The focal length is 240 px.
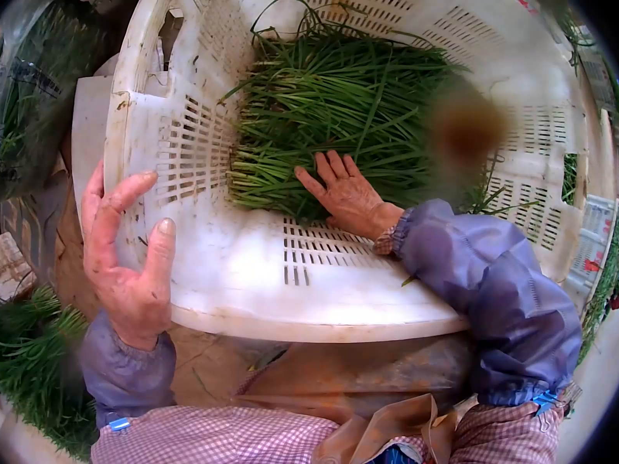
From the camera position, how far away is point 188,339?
1.919 feet

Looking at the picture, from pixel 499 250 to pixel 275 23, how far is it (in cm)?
53.5

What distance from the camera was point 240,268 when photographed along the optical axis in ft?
0.76

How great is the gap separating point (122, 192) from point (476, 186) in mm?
644

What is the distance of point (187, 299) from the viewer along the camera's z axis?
0.16 metres

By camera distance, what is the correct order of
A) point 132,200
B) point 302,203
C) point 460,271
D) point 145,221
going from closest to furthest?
point 132,200 → point 145,221 → point 460,271 → point 302,203

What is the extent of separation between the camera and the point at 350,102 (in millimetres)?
368

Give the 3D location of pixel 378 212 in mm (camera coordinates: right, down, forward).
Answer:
(97, -27, 321)

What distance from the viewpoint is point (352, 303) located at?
0.20 metres

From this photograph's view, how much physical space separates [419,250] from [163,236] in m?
0.24

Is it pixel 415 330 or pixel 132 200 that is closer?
pixel 132 200

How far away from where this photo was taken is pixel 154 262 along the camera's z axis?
13.0 centimetres

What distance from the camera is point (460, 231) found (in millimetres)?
194

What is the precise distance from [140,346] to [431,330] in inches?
10.24

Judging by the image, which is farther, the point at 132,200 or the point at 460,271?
the point at 460,271

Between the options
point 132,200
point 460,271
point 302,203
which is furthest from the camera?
point 302,203

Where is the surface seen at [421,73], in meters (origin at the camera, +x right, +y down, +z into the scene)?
(0.243, -0.327, 0.373)

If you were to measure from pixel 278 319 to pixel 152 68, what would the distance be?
23.4cm

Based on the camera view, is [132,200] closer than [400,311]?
Yes

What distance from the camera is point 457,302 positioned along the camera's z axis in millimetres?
200

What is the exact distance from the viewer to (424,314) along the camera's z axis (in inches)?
7.74

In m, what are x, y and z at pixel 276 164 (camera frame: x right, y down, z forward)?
(-0.055, -0.117, 0.394)

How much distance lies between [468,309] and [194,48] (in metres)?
0.40
